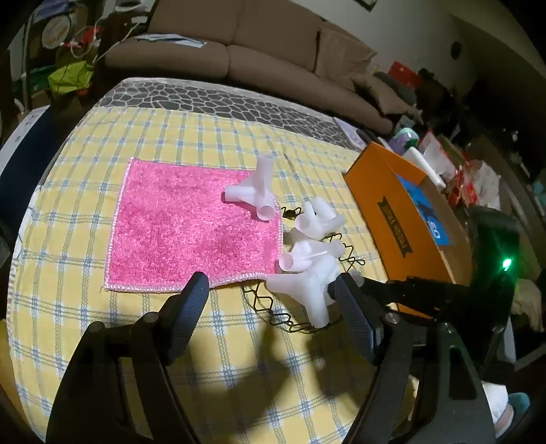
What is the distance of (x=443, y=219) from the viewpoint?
1.206 feet

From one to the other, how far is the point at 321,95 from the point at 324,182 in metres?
0.92

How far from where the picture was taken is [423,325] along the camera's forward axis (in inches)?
3.67

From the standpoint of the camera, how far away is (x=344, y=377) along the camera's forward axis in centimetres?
15.6

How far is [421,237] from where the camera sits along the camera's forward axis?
22.0cm

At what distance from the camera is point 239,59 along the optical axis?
0.78 meters

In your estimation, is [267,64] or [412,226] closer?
[412,226]

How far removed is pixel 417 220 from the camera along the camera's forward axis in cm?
22.9

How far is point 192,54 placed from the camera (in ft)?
2.12

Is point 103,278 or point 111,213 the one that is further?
point 111,213

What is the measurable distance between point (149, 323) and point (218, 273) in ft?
0.32

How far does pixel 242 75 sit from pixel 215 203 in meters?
0.87

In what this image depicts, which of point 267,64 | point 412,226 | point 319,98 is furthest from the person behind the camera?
point 319,98

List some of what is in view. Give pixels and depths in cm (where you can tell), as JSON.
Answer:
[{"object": "pink towel", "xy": [191, 225], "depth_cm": 18.6}, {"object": "orange box", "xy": [392, 212], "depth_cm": 27.1}, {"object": "wire basket", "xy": [273, 307]}]

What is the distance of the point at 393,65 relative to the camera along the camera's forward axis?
154.2cm

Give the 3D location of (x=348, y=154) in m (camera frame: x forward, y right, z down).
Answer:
(0.460, 0.184, -0.156)

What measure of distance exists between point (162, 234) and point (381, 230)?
0.29 meters

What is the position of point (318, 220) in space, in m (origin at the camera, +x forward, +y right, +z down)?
(0.226, 0.052, 0.000)
